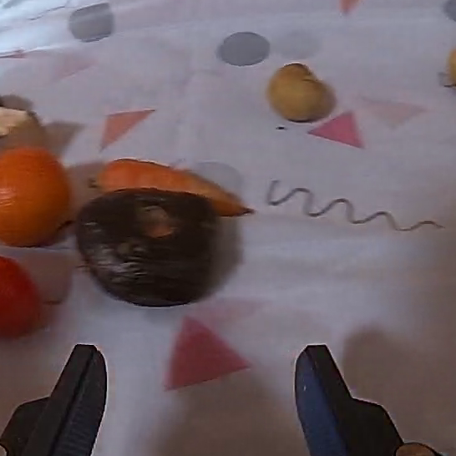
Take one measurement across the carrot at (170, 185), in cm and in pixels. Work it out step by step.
Physical size ≈ 5.6 cm
Opposite edges: (98, 172), (238, 198)
Apparent size = sqrt((238 - 98)^2 + (198 - 172)^2) = 142 px
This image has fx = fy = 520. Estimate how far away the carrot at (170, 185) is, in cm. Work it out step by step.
Distance = focal length * physical size / apparent size = 520 * 5.6 / 142 = 20.5 cm
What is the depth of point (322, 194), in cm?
19.8
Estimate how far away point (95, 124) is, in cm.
25.2
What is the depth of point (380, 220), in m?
0.18
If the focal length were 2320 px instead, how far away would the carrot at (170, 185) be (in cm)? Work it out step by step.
Distance = focal length * physical size / apparent size = 2320 * 5.6 / 142 = 91.5 cm
